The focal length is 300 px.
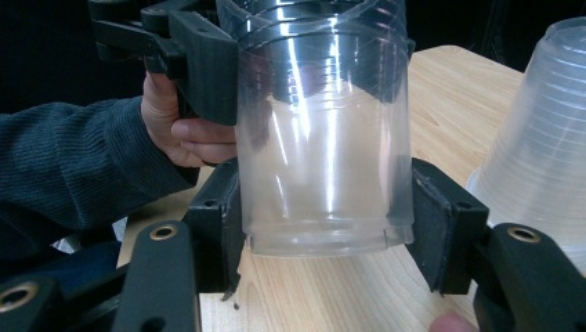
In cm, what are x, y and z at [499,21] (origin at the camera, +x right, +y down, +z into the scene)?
(86.0, -59.9, 123.8)

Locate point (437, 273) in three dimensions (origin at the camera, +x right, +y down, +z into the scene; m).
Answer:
(0.040, 0.030, 0.083)

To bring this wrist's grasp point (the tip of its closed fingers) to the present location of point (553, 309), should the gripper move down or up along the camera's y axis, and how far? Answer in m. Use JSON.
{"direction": "down", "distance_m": 0.018}

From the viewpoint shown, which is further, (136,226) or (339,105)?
(136,226)

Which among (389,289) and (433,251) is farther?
(389,289)

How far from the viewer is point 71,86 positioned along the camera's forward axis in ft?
2.533

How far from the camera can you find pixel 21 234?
0.295 m

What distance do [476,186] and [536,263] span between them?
14.0cm

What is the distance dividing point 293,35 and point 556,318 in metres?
0.079

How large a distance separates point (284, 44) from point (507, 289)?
0.250 ft

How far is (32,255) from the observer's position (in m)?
0.322

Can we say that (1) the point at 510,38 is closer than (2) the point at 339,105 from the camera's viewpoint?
No

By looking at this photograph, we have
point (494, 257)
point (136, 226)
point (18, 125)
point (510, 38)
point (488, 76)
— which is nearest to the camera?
point (494, 257)

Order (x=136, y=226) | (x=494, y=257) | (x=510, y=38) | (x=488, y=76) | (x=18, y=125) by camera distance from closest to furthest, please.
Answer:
(x=494, y=257) → (x=18, y=125) → (x=136, y=226) → (x=488, y=76) → (x=510, y=38)

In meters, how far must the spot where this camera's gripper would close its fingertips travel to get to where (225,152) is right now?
0.123

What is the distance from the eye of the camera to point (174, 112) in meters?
0.216

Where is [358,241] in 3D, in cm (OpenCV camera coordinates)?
(1.8, 2.0, 7.9)

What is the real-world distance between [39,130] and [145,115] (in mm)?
124

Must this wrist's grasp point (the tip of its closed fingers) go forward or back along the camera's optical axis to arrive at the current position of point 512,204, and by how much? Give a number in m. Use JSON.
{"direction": "forward", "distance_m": 0.043}

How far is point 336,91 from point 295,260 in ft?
0.717

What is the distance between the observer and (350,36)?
79mm

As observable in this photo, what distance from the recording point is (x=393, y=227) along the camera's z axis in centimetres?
8.4

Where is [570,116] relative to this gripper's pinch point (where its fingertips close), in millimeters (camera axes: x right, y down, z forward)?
(104, -26, 9)

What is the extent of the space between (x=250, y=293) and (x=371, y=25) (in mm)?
232

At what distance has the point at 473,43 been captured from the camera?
4.362 feet

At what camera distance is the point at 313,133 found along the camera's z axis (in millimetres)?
81

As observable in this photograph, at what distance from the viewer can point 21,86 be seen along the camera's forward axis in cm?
73.6
